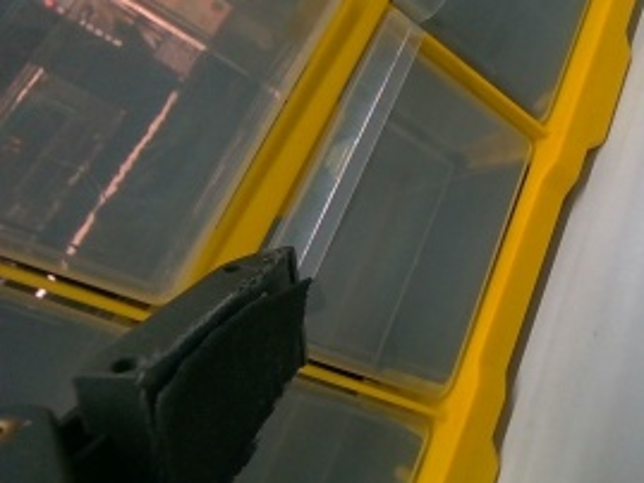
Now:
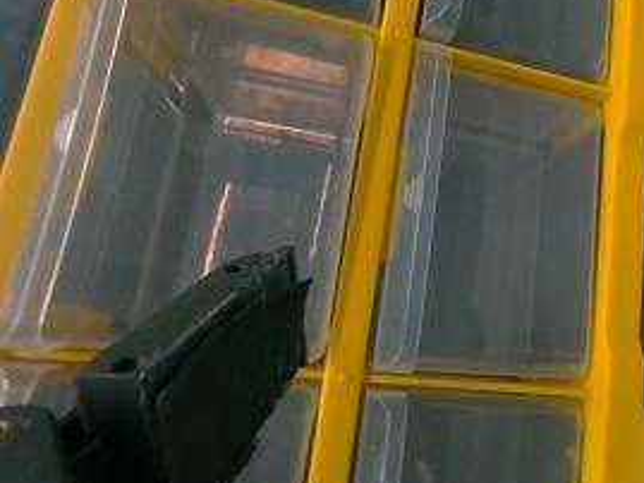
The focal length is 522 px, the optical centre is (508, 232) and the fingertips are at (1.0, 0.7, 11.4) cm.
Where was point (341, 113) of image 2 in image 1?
[285, 42]
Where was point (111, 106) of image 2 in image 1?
out of view
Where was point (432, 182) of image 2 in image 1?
[362, 154]
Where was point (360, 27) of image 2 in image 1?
out of view
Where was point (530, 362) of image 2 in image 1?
[379, 365]
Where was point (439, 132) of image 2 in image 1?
[387, 105]
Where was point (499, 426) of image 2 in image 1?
[323, 423]
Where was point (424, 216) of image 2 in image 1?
[343, 186]
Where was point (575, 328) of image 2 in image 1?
[445, 347]
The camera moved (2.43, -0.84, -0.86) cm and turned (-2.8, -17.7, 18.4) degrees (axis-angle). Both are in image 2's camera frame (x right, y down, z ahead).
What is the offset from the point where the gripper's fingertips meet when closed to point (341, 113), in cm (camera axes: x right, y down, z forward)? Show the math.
Match in image 1: (285, 42)
Lens distortion: small
Without the rotation = (285, 42) rotated by (2.8, 17.7, -18.4) degrees = (407, 82)
Parallax in x = 407 - 341 = 66 px
Pixels from centre = 407 - 508 = -101 px
Depth = (focal length × move right - pixels from centre × move ahead) / parallax = (522 × 2.43 - (-101) × (-0.86)) / 66 = (1268.46 - 86.86) / 66 = 1181.6 / 66 = 17.9 cm
Right of the camera = (x - centre x) × depth / focal length = (341 - 508) × 17.9 / 522 = -5.7 cm
Down from the camera = (y - centre y) × depth / focal length = (113 - 232) × 17.9 / 522 = -4.1 cm
Offset = (right, down, depth) - fingertips = (-5.7, -4.1, 17.9) - (1.0, 0.7, 11.4) = (-6.7, -4.8, 6.5) cm
Between the fingers? no
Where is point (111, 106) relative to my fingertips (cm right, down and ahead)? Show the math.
Match in image 1: out of view, so can't triangulate
Depth by eye ≈ 15.3 cm
Right of the camera ≈ -11.8 cm
Down from the camera ≈ -3.8 cm
Offset = (right, down, depth) - fingertips = (-11.8, -3.8, 15.3) - (1.0, 0.7, 11.4) = (-12.8, -4.5, 3.9) cm
Between the fingers? no
